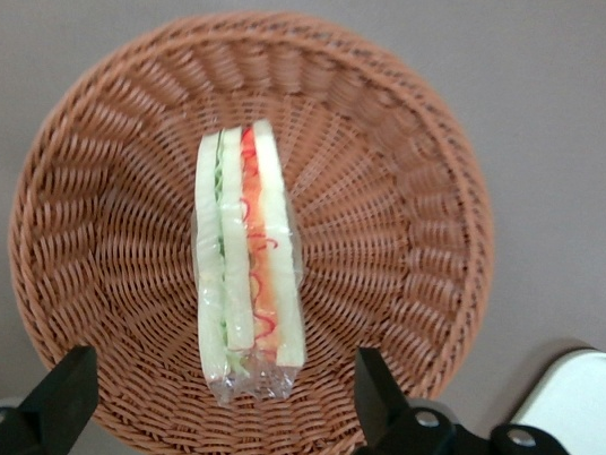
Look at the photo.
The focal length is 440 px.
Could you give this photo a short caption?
A wrapped sandwich rests in a round woven basket beneath a robot's gripper.

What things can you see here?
There is a wrapped sandwich, a round woven basket, black gripper fingers and part of a white object on a grey surface.

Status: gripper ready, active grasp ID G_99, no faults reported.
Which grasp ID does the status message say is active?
G_99

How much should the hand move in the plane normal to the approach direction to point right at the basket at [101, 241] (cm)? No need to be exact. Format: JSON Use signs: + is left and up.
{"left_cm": 10, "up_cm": 1}

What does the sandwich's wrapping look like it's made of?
Clear plastic

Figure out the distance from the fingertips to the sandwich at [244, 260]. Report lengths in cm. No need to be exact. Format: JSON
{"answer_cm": 6}

